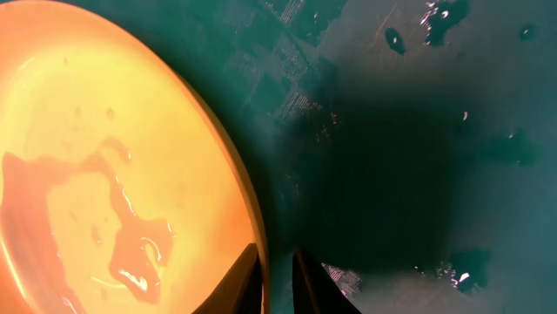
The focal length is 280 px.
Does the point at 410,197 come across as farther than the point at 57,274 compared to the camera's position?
No

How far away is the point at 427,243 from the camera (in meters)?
0.089

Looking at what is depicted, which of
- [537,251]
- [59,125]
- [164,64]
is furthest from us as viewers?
[59,125]

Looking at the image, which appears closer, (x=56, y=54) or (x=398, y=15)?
(x=398, y=15)

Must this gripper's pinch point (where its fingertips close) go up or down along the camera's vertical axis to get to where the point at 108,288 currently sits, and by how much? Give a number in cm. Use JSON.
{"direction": "down", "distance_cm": 3.1}

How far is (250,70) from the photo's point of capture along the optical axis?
98 mm

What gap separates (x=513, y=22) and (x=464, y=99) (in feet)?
0.072

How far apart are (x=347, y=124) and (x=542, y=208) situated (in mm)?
58

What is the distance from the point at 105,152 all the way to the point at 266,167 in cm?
7.5

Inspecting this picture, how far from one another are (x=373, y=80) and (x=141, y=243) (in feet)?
0.386

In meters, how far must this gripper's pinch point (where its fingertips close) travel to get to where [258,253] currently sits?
0.006

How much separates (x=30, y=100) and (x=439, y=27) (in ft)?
0.572

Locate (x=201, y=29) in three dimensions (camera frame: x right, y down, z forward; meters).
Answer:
(-0.027, -0.046, 0.102)

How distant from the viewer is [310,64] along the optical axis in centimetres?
9.2

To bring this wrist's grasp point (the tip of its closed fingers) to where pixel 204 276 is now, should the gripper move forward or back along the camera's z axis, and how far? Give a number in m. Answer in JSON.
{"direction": "forward", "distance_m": 0.023}

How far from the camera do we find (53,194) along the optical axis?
0.469 ft

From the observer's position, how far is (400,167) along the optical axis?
0.088 m

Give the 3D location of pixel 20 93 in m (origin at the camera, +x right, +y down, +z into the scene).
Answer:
(-0.125, -0.030, 0.136)

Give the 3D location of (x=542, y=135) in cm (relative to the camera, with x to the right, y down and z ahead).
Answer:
(7.2, -0.5, 7.5)

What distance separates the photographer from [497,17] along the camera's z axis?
74mm

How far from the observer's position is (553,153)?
0.247 feet

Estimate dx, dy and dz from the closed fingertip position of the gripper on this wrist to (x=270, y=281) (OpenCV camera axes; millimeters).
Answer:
(-2, 14, 15)

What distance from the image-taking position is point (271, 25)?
0.093 meters

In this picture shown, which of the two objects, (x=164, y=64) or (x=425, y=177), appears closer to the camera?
(x=425, y=177)

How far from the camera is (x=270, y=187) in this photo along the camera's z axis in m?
0.103

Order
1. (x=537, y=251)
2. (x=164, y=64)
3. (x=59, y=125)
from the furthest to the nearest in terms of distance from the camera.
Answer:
1. (x=59, y=125)
2. (x=164, y=64)
3. (x=537, y=251)

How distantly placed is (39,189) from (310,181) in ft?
0.472
